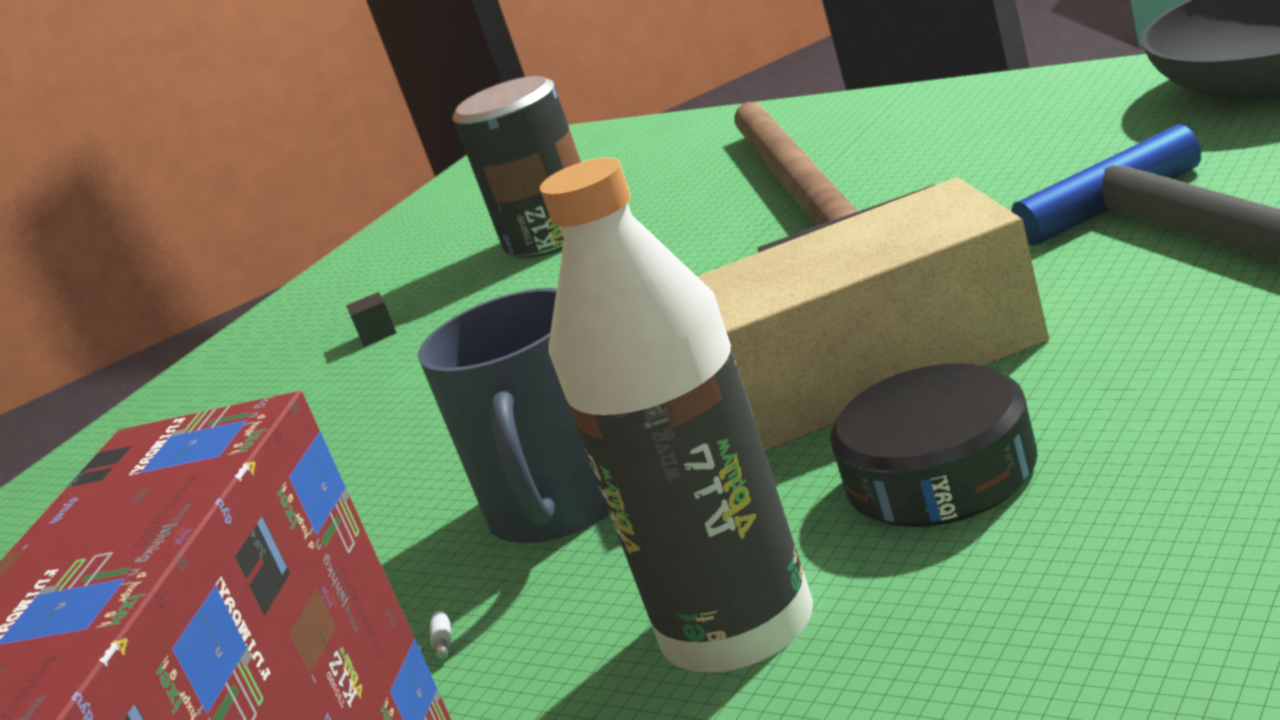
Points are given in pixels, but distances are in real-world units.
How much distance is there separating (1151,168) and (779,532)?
0.39 meters

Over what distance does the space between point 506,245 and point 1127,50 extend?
101.53 inches

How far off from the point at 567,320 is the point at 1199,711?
25.3cm

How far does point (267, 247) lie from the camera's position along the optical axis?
3.71m

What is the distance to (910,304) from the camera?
29.63 inches

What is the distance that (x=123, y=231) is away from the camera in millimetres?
3558

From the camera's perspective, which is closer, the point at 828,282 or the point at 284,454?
the point at 284,454

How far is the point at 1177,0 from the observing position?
10.682ft

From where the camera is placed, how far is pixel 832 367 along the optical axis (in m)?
0.76

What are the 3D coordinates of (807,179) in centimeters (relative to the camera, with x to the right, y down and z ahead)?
(10.6, -11.5, 100.8)

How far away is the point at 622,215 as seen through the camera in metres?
0.57

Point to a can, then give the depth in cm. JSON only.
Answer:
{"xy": [517, 159], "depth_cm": 107.7}

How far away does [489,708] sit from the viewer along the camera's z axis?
2.124ft

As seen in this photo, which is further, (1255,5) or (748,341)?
(1255,5)

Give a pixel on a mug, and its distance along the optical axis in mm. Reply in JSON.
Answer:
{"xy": [513, 417], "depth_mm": 703}

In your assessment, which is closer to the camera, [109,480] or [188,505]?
[188,505]

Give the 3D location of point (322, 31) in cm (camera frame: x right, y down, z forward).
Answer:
(-72.7, -75.2, 363.0)

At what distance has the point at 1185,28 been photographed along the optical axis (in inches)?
40.55

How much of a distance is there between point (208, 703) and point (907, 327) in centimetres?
44.4
